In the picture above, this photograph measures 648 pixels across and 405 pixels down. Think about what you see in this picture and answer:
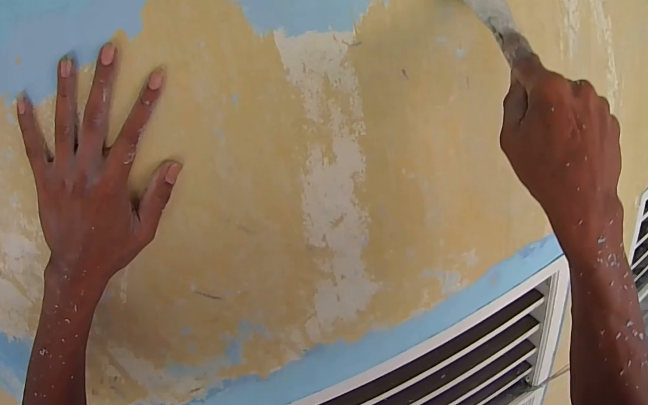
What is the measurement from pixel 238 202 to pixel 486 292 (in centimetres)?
39.2

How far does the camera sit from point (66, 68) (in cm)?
25.2

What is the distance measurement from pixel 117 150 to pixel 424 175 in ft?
0.989

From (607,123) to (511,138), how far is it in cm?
7.5

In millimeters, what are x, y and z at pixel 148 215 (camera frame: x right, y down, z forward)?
(-147, 14, 313)

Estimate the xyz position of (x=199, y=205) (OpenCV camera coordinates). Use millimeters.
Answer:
(-111, 4, 345)

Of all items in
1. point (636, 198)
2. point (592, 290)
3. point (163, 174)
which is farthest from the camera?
point (636, 198)

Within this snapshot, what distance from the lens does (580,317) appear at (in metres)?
0.252

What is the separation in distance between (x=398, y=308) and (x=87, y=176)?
382mm

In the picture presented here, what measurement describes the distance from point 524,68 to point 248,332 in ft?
1.238

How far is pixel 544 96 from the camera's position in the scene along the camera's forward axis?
0.760 feet

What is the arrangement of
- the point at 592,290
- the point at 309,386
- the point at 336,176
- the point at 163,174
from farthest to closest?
the point at 309,386 > the point at 336,176 > the point at 163,174 > the point at 592,290

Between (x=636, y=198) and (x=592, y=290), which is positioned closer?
(x=592, y=290)

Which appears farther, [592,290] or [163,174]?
[163,174]

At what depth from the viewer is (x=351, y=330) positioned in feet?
1.563

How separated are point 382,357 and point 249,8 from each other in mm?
464

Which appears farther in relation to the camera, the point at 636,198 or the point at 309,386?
the point at 636,198

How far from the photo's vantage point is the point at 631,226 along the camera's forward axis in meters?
0.681

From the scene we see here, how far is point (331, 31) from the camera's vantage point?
320 mm

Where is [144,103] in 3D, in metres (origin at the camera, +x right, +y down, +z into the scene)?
(-0.141, -0.071, 0.282)

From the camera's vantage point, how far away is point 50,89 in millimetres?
257

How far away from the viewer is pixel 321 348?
0.476 metres

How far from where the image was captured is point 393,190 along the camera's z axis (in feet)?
1.348
